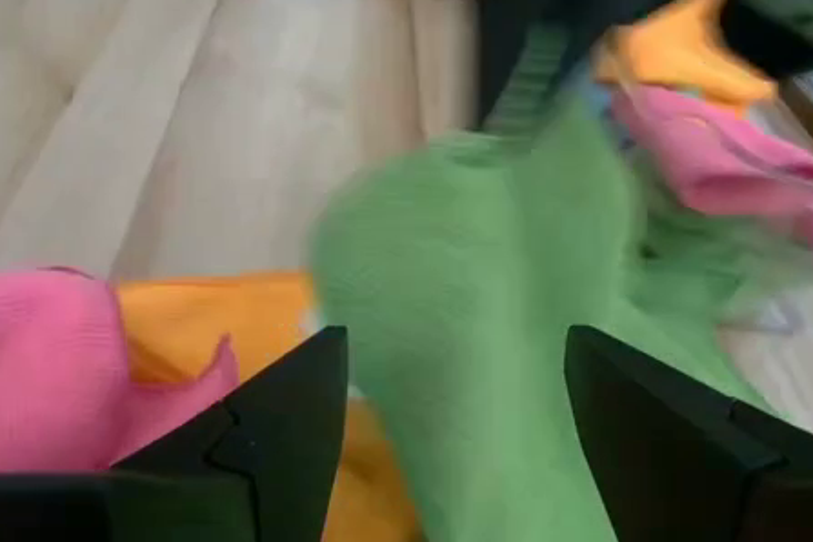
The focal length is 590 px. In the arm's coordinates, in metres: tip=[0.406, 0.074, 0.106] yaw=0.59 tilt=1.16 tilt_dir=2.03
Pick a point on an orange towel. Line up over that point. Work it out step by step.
Orange towel: at (255, 306)
Where the gripper would land: (343, 540)
Error right in the image ~ -0.042 m
Error up in the image ~ 0.087 m
Image right, in the arm's axes = (cos(yaw), sin(yaw)) = (cos(0.59), sin(0.59)) = (0.831, 0.556)
Image up, in the arm's axes = (-sin(yaw), cos(yaw)) = (-0.556, 0.831)
Move = error right * image right + error up * image up = -0.042 * (0.831, 0.556) + 0.087 * (-0.556, 0.831) = (-0.083, 0.049) m
New position = tip + move = (0.406, 0.074) + (-0.083, 0.049) = (0.323, 0.123) m
Distance to move = sqrt((-0.083)**2 + 0.049**2) = 0.096 m
Lined up already (within 0.02 m)? 0.096 >= 0.02, so no
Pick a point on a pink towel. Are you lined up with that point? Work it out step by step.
Pink towel: at (719, 186)
Where the gripper would land: (343, 540)
Error right in the image ~ 0.148 m
Error up in the image ~ 0.144 m
Image right, in the arm's axes = (cos(yaw), sin(yaw)) = (cos(0.59), sin(0.59)) = (0.831, 0.556)
Image up, in the arm's axes = (-sin(yaw), cos(yaw)) = (-0.556, 0.831)
Move = error right * image right + error up * image up = 0.148 * (0.831, 0.556) + 0.144 * (-0.556, 0.831) = (0.043, 0.202) m
New position = tip + move = (0.406, 0.074) + (0.043, 0.202) = (0.449, 0.276) m
Distance to move = sqrt(0.043**2 + 0.202**2) = 0.207 m
Lined up (within 0.02 m)? 0.207 >= 0.02, so no
